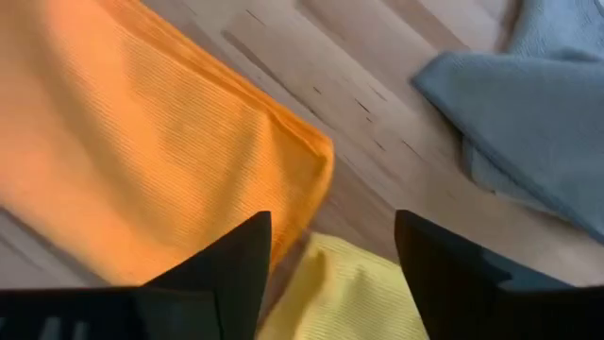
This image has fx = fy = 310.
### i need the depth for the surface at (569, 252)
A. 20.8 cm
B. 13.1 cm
A. 20.8 cm

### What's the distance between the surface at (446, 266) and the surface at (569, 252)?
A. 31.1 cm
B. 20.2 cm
B. 20.2 cm

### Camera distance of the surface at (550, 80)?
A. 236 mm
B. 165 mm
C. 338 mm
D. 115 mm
B. 165 mm

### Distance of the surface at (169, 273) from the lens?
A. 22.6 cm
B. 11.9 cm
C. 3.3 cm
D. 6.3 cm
D. 6.3 cm

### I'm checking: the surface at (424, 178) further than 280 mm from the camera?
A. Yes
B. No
B. No

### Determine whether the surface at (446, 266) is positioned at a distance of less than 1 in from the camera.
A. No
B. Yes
A. No

